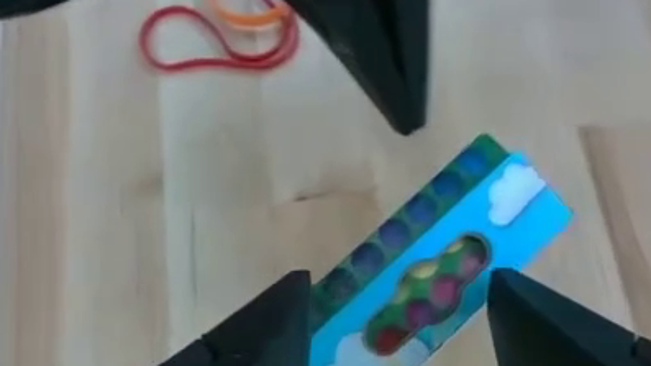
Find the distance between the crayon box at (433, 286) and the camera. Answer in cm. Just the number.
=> 11.6
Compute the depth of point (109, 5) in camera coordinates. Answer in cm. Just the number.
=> 27.1
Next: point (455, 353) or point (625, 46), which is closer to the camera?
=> point (455, 353)
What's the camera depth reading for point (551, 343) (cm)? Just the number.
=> 7.7
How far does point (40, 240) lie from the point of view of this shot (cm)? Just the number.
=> 23.3
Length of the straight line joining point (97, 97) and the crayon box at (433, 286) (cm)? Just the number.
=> 19.8
